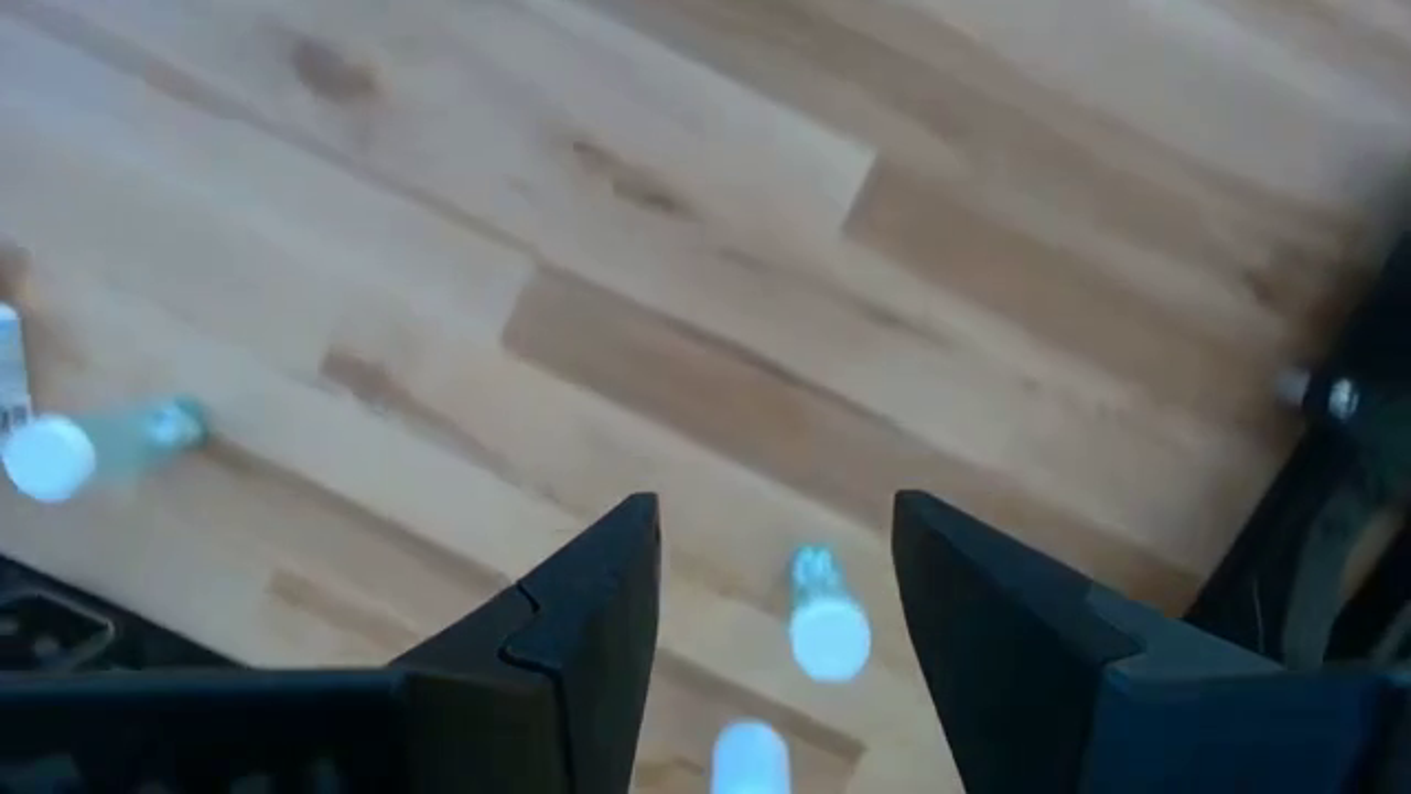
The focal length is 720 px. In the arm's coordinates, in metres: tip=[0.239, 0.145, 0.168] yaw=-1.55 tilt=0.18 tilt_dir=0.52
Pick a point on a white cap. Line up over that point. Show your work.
White cap: pixel (830, 631)
Where the gripper would land: (787, 355)
Error right in the image ≈ 0.015 m
Error up in the image ≈ -0.083 m
Image right, in the arm's axes = (cos(yaw), sin(yaw)) = (cos(-1.55), sin(-1.55)) = (0.021, -1.000)
Image up, in the arm's axes = (-sin(yaw), cos(yaw)) = (1.000, 0.021)
Move = error right × image right + error up × image up = 0.015 × (0.021, -1.000) + (-0.083) × (1.000, 0.021) = (-0.083, -0.017) m
Goal = tip + move = (0.239, 0.145) + (-0.083, -0.017) = (0.156, 0.128) m
Distance to move = √((-0.083)² + (-0.017)²) = 0.085 m
Lined up to begin with (within 0.02 m)? 0.085 ≥ 0.02, so no
